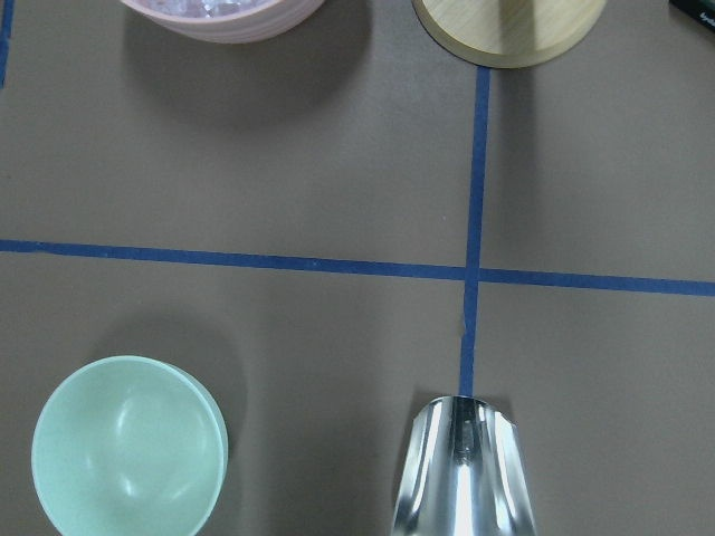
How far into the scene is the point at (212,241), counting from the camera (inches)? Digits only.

16.0

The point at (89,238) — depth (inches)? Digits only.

16.4

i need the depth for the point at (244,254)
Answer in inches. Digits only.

15.9

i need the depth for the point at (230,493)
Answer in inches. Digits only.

15.6

